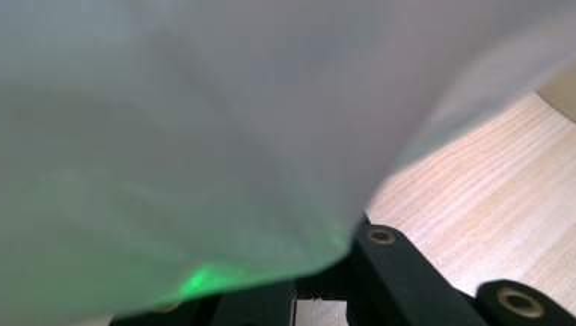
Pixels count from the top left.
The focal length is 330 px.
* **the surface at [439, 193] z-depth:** 14.0 centimeters
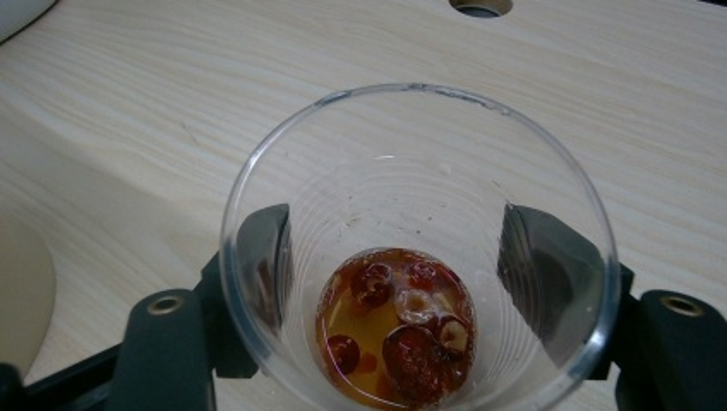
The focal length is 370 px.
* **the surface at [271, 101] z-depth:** 22.7 centimeters
